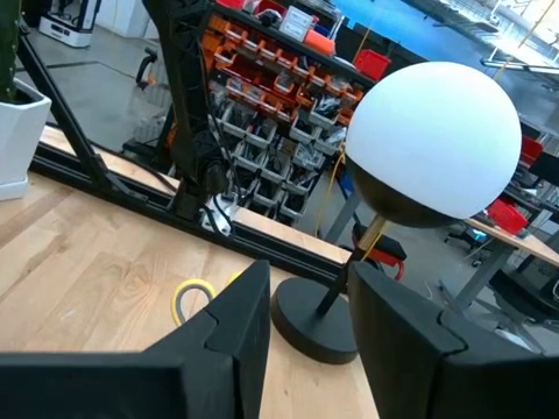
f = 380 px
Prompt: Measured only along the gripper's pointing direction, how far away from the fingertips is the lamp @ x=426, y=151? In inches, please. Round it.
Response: 12 in

